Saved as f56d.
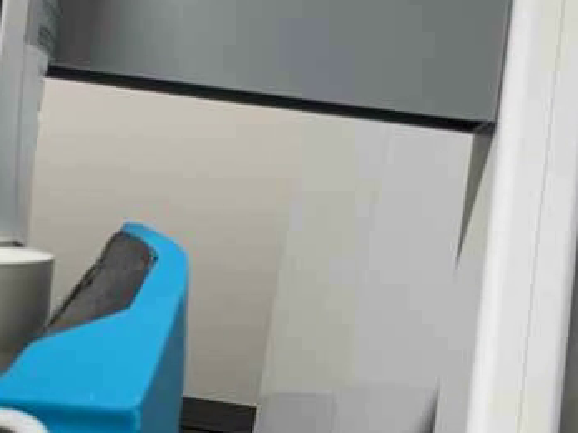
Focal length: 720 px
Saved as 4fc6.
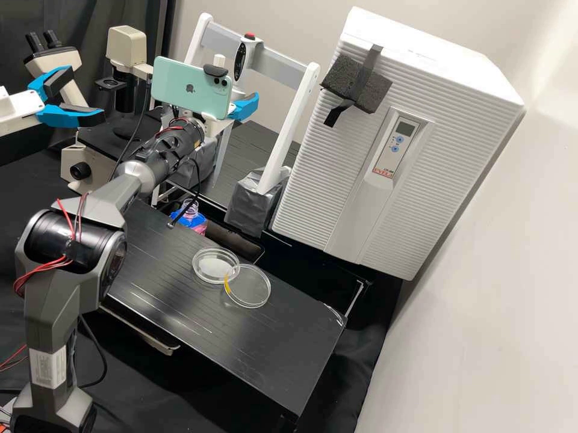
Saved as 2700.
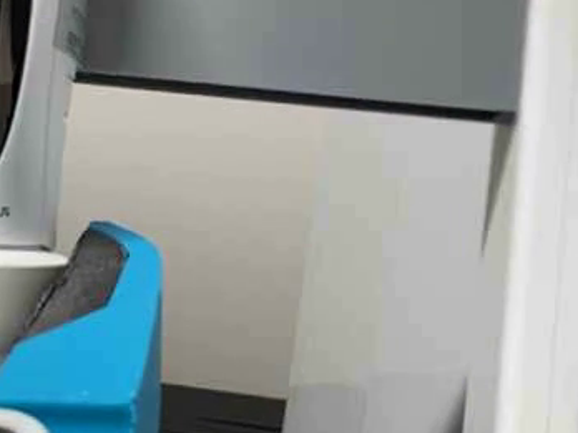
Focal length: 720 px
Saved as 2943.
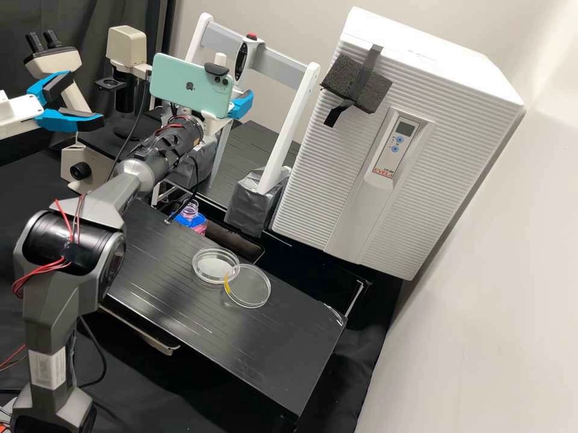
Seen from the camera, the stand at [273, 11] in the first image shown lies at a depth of 18.8 centimeters.
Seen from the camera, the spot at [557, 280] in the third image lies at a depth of 17.9 centimeters.
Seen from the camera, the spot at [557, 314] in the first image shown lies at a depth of 17.8 centimeters.
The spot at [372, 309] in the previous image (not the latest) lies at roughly 39.5 centimeters from the camera.
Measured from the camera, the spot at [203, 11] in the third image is 19.1 centimeters away.
